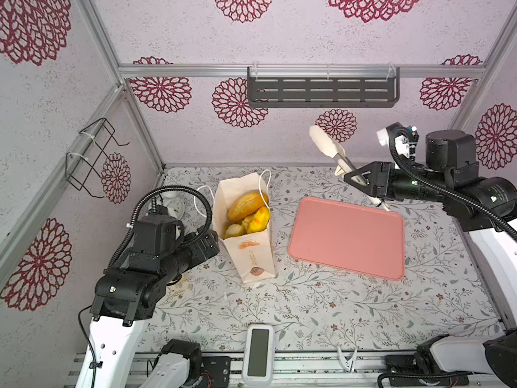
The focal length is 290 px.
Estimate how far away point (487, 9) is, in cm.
83.0
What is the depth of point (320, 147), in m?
0.639
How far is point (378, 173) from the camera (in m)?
0.538
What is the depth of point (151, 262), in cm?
47.1
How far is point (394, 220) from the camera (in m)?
1.060
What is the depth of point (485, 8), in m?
0.829
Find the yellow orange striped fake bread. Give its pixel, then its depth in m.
(261, 218), 0.795 m
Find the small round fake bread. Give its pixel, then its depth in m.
(234, 230), 0.807 m
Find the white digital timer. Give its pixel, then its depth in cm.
(258, 349), 75.6 cm
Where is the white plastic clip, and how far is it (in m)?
(347, 365), 0.753 m
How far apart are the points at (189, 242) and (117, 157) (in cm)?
57.8
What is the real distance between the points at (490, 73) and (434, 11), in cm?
29.1
